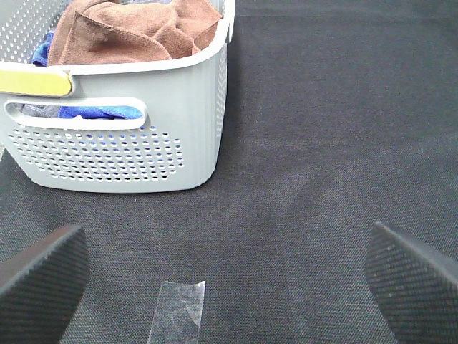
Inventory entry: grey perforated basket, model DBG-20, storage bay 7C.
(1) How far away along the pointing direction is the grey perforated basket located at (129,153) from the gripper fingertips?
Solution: 23.7 cm
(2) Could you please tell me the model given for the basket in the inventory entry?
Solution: DBG-20
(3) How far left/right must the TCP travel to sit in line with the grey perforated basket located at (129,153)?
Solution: left: 9.6 cm
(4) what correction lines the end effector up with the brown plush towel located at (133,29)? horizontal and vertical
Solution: left: 12.0 cm, then up: 6.2 cm
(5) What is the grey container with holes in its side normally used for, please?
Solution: Holding or carrying things
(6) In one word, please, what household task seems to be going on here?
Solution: Laundry
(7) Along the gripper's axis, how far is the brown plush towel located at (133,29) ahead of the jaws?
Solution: 40.6 cm
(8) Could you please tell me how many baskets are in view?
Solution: Just one
